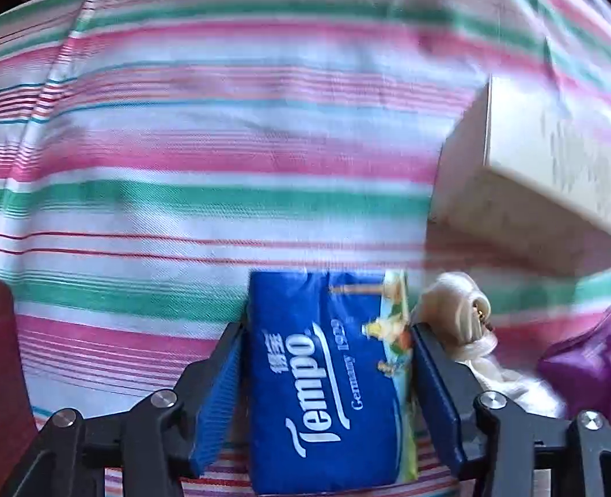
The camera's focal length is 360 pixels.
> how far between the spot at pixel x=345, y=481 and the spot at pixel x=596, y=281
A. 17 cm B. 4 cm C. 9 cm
A.
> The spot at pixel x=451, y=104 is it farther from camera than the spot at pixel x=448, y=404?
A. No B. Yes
B.
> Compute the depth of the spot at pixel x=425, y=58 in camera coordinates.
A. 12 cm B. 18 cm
B.
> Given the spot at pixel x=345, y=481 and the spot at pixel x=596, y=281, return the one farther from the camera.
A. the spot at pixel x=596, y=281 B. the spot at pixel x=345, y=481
A.
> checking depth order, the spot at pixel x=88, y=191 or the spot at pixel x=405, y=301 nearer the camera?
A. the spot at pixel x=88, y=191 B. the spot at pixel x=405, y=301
B.
